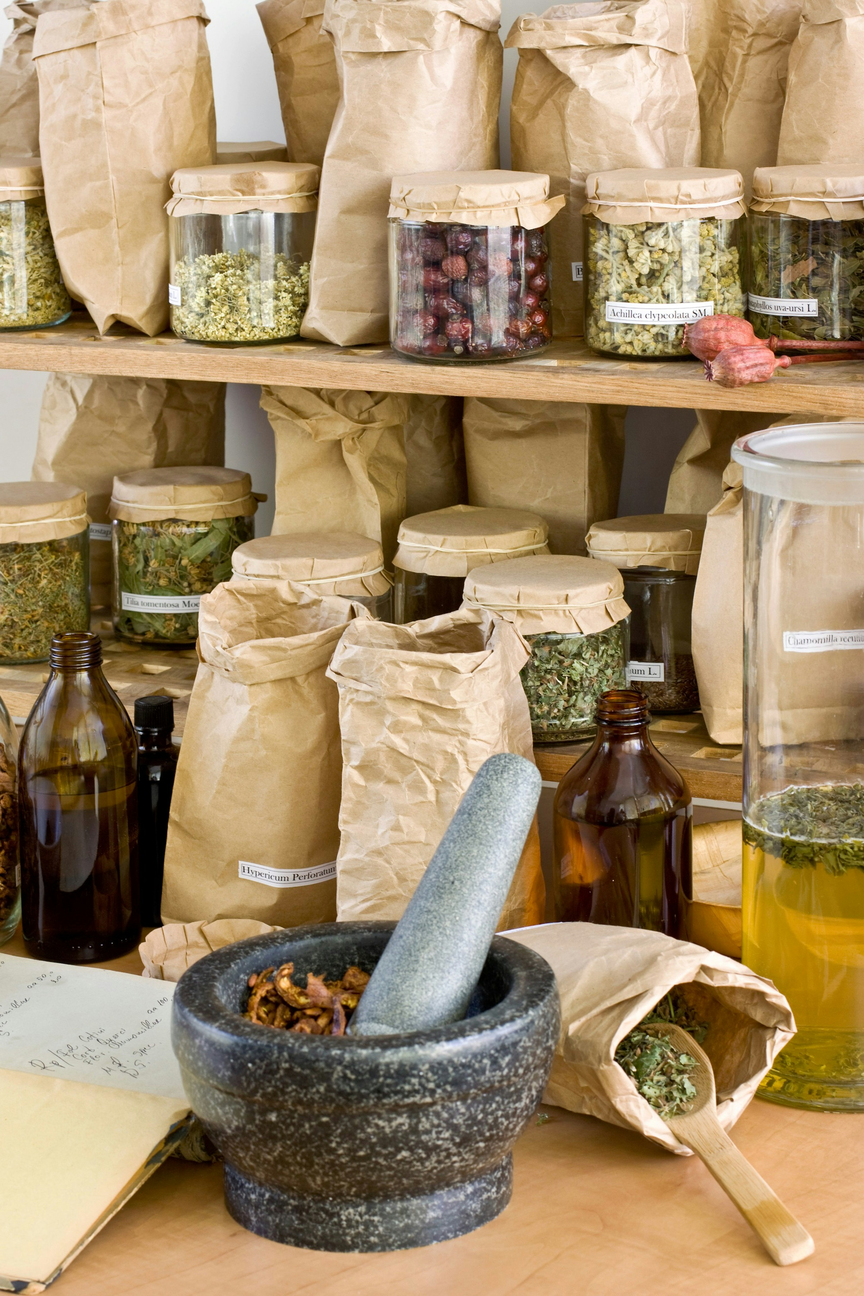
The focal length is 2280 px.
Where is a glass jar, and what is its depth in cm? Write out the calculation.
Position in the image: (623, 827)
Edge pixels: (621, 690), (623, 925)
Apparent size = sqrt((623 - 621)^2 + (925 - 690)^2) = 235 px
Actual size: about 11.1 cm
Distance = focal length * actual size / apparent size = 2280 * 11.1 / 235 = 107.7 cm
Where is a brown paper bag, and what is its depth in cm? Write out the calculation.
Position in the image: (258, 761)
Edge pixels: (242, 916), (276, 585)
Apparent size = sqrt((276 - 242)^2 + (916 - 585)^2) = 333 px
Actual size: about 16.4 cm
Distance = focal length * actual size / apparent size = 2280 * 16.4 / 333 = 112.3 cm
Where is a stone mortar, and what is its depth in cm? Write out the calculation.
Position in the image: (364, 1096)
Edge pixels: (185, 1086), (535, 1107)
Apparent size = sqrt((535 - 185)^2 + (1107 - 1086)^2) = 351 px
Actual size: about 13.2 cm
Distance = focal length * actual size / apparent size = 2280 * 13.2 / 351 = 85.7 cm
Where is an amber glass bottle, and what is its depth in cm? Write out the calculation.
Position in the image: (78, 813)
Edge pixels: (75, 634), (80, 961)
Apparent size = sqrt((80 - 75)^2 + (961 - 634)^2) = 327 px
Actual size: about 16.0 cm
Distance = focal length * actual size / apparent size = 2280 * 16.0 / 327 = 111.6 cm
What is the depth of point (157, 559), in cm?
130.4
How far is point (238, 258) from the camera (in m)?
1.183
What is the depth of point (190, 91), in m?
1.221
